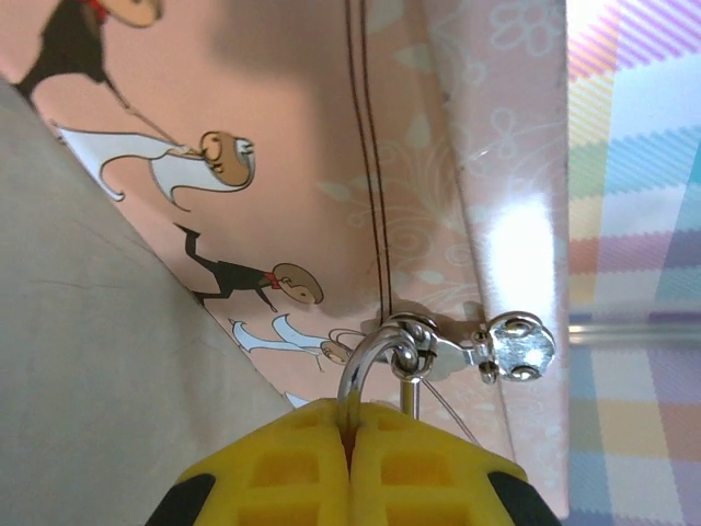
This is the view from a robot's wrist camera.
Q: Tell me which of pixel (697, 241) and pixel (92, 412) is more distant from the lens. Format: JSON
A: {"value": "pixel (697, 241)"}
Q: Need to know how much deeper pixel (218, 351) is than pixel (460, 283). Use millimeters. Format: JSON
A: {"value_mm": 38}
Q: Checking: how far is pixel (697, 241) from pixel (92, 412)? Use millimeters. Format: JSON
A: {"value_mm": 733}
Q: Is pixel (27, 47) or pixel (673, 458) the nearer one? Format: JSON
A: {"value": "pixel (27, 47)"}
Q: distance camera pixel (331, 38)
Use millimeters. Format: JSON
A: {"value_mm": 53}
Q: how far is it pixel (673, 458) to pixel (218, 351)
Use millimeters. Format: JSON
A: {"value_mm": 805}
